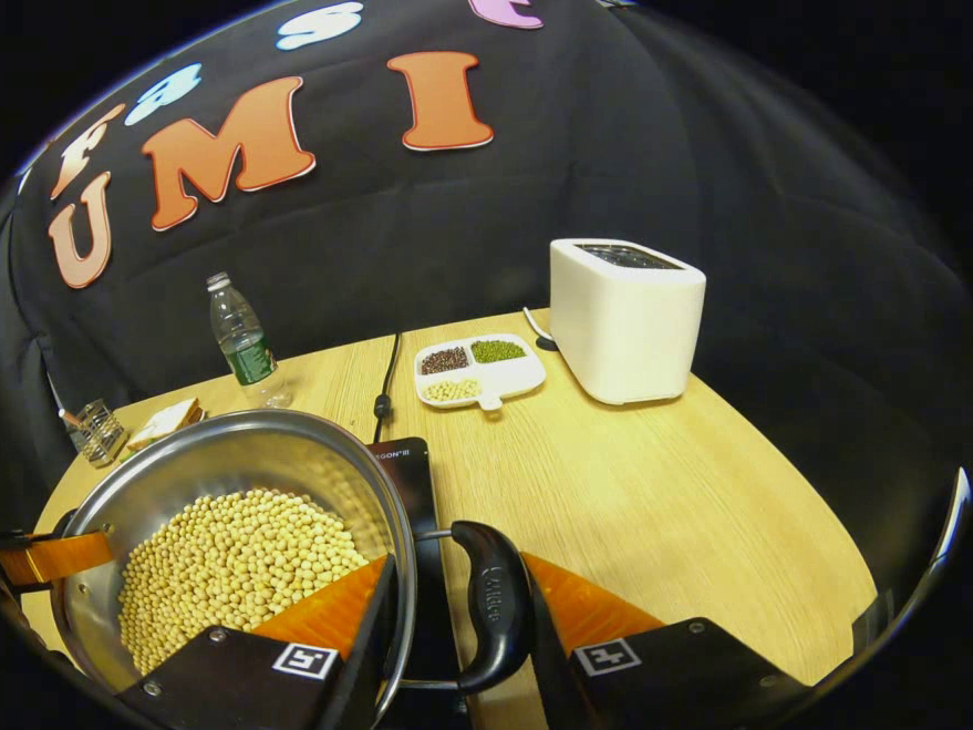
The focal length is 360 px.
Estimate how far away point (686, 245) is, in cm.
57.6
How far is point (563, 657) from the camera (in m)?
0.068
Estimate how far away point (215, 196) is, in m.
0.419
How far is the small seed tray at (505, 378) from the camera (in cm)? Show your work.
True span ≈ 15.2 cm
Edge pixels: (415, 384), (541, 364)
Span in the image = √((541 - 415)² + (384 - 364)²) = 128 px
Depth = focal length × true span / span in the image = 360 × 15.2 / 128 = 42.8 cm
